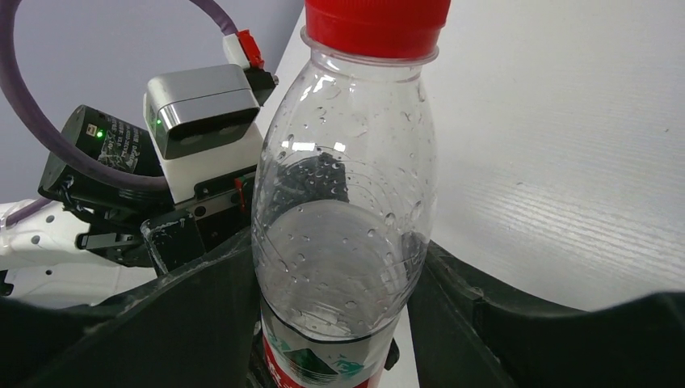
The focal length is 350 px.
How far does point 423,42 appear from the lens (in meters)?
0.079

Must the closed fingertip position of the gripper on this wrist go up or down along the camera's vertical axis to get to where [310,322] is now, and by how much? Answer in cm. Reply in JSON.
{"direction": "down", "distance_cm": 2.0}

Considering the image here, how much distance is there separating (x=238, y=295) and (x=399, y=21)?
0.270 ft

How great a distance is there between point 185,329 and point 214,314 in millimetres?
14

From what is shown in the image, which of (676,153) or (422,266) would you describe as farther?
(676,153)

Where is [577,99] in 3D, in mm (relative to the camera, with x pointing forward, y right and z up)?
(328, 227, 88)

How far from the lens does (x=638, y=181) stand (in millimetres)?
280

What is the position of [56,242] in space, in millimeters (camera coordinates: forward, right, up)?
(287, -236, -42)

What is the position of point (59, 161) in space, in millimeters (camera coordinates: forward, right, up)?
(190, -155, 17)

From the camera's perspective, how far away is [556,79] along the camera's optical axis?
34.7 centimetres

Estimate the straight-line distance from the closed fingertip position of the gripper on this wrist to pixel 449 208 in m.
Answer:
0.275

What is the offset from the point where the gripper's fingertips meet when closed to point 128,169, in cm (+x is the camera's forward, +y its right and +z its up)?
(5.5, -12.3, 3.2)

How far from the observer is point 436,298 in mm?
90

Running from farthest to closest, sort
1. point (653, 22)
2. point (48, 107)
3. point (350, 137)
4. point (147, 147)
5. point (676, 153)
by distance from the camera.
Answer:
point (48, 107) > point (653, 22) > point (676, 153) > point (147, 147) > point (350, 137)

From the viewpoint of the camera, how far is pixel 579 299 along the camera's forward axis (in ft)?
0.941

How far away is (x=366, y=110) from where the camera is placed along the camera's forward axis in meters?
0.086

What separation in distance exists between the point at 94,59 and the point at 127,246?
1.814 ft

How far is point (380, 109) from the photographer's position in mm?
86

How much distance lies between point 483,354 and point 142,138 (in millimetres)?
224

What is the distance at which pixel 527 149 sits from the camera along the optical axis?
349mm

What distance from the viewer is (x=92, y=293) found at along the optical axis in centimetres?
43.3

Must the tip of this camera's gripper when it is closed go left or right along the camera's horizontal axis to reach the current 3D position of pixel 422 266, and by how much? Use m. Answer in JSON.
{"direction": "right", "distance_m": 0.028}

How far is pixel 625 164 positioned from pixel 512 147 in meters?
0.097

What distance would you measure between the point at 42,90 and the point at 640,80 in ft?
2.819

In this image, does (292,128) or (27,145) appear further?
(27,145)

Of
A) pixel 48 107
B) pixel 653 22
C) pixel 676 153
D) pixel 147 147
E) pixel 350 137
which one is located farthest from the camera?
pixel 48 107
